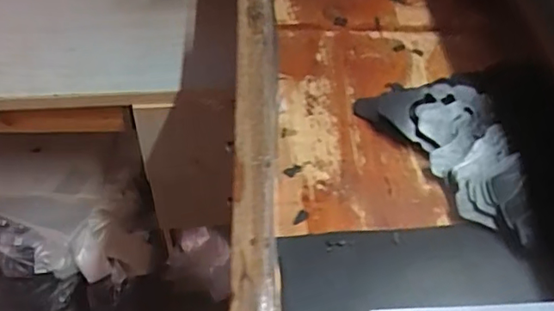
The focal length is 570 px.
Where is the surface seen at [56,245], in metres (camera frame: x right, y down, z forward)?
(-0.480, 0.196, 1.232)

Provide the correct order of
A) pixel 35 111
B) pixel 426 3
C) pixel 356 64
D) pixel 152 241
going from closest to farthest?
1. pixel 356 64
2. pixel 426 3
3. pixel 35 111
4. pixel 152 241

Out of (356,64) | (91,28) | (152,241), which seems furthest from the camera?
(152,241)

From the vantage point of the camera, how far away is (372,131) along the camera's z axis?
56.1 centimetres

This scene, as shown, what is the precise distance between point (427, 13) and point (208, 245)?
2.447ft

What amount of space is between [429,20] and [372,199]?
0.29 meters

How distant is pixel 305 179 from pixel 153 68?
501 millimetres

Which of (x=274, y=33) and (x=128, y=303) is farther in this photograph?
(x=128, y=303)

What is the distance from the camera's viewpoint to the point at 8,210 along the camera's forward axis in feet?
4.33

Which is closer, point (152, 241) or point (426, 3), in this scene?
point (426, 3)

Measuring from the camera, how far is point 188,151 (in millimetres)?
984

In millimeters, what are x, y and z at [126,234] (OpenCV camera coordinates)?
(-340, 179, 1276)

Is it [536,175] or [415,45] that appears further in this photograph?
[415,45]

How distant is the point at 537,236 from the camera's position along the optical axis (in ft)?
1.50

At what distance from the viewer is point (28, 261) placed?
4.086 feet

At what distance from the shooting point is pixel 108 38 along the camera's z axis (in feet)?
3.27

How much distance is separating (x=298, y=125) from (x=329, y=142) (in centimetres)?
3.8

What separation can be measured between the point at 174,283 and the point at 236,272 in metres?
0.91

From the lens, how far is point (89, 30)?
100.6 cm

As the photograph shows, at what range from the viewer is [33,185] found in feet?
4.29

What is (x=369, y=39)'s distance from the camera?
0.65m

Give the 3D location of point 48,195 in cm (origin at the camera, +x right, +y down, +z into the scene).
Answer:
(-52.8, 9.2, 130.9)

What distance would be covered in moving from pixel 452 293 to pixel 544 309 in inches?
2.51
